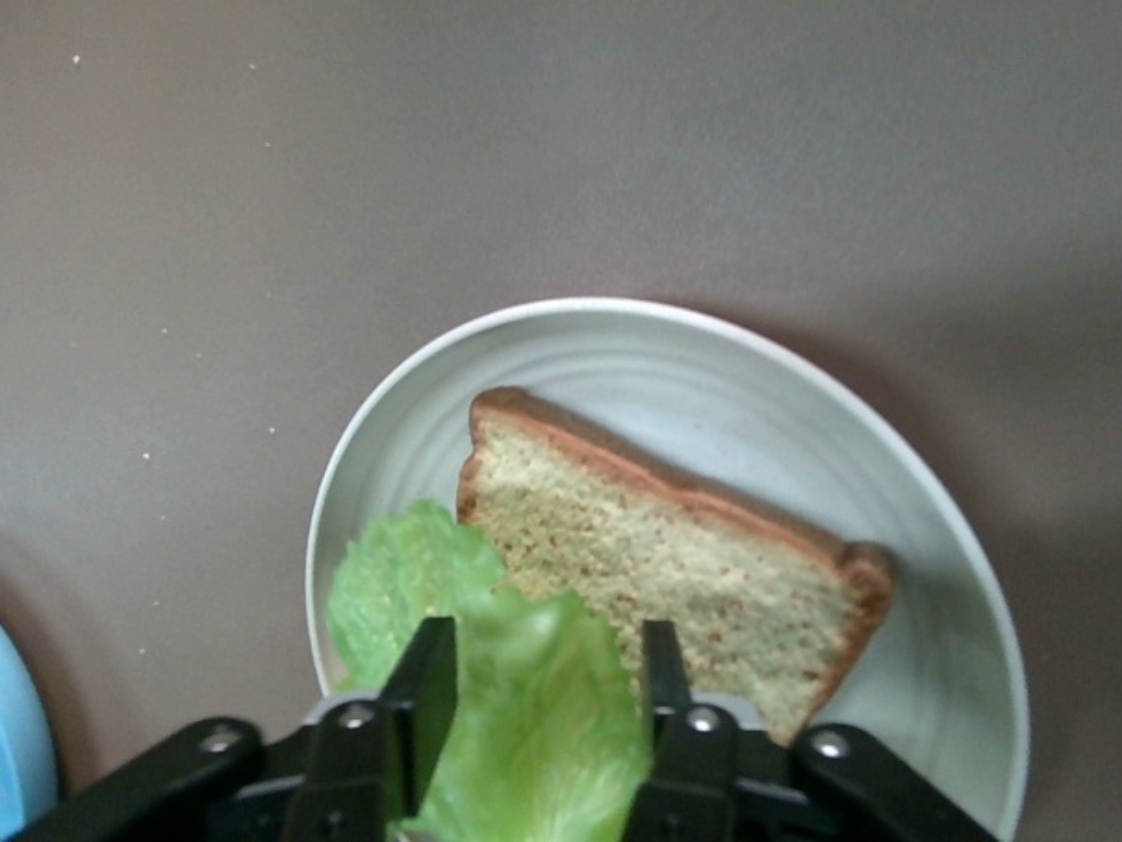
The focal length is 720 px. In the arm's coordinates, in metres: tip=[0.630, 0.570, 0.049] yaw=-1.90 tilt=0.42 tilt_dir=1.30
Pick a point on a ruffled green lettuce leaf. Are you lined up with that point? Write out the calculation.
Ruffled green lettuce leaf: at (529, 696)
Spot straight below the gripper: (550, 661)
Offset right in the image: about 0.001 m
Offset up in the image: about -0.001 m
Image right, in the arm's axes = (cos(yaw), sin(yaw)) = (cos(-1.90), sin(-1.90)) = (-0.323, -0.946)
Image up, in the arm's axes = (-sin(yaw), cos(yaw)) = (0.946, -0.323)
Move = offset right * image right + offset up * image up = 0.001 * (-0.323, -0.946) + (-0.001) * (0.946, -0.323) = (-0.001, -0.001) m
New position = tip + move = (0.630, 0.570) + (-0.001, -0.001) = (0.629, 0.569) m
Distance to move = sqrt((-0.001)^2 + (-0.001)^2) = 0.001 m
Lined up (within 0.02 m)? 0.001 < 0.02, so yes
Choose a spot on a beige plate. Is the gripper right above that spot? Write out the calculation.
Beige plate: at (928, 490)
Spot straight below the gripper: (550, 661)
Offset right in the image: about 0.077 m
Offset up in the image: about 0.041 m
Image right, in the arm's axes = (cos(yaw), sin(yaw)) = (cos(-1.90), sin(-1.90)) = (-0.323, -0.946)
Image up, in the arm's axes = (-sin(yaw), cos(yaw)) = (0.946, -0.323)
Move = offset right * image right + offset up * image up = 0.077 * (-0.323, -0.946) + 0.041 * (0.946, -0.323) = (0.014, -0.086) m
New position = tip + move = (0.630, 0.570) + (0.014, -0.086) = (0.644, 0.484) m
Distance to move = sqrt(0.014^2 + (-0.086)^2) = 0.087 m
Lined up (within 0.02 m)? 0.087 >= 0.02, so no
